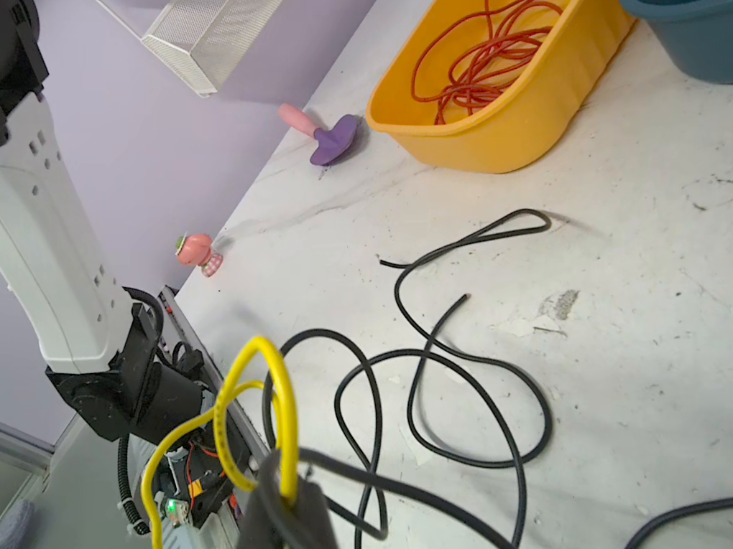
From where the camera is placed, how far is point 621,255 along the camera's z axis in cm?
28.6

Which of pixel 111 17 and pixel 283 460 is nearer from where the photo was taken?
pixel 283 460

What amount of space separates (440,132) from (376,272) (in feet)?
0.403

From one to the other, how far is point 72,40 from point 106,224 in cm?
23.5

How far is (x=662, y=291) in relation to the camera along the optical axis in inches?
10.39

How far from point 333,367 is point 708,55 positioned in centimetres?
28.6

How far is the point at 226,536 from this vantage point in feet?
1.208

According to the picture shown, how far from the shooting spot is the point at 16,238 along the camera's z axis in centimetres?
24.7

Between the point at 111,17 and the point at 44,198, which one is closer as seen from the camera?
the point at 44,198

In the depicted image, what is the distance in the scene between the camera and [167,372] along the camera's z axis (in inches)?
16.22

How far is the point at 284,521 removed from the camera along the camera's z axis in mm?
82

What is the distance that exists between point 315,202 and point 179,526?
1.055ft

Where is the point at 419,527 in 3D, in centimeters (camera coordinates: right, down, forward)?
(2.5, 12.5, 27.8)

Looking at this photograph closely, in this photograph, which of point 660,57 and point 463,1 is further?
point 463,1

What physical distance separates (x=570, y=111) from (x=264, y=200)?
15.67 inches

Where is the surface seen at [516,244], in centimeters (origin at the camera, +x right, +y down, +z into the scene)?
(9.2, -2.0, 33.3)

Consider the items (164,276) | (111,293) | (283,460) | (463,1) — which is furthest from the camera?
(164,276)

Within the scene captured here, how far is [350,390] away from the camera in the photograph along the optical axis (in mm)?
359

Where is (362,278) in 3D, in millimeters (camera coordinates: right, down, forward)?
(-7, 1, 415)

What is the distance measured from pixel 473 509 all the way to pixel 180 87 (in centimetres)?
61.5

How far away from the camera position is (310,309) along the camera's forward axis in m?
0.439

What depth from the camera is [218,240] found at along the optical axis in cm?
66.9

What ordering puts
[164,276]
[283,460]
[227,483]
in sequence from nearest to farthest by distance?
[283,460] → [227,483] → [164,276]
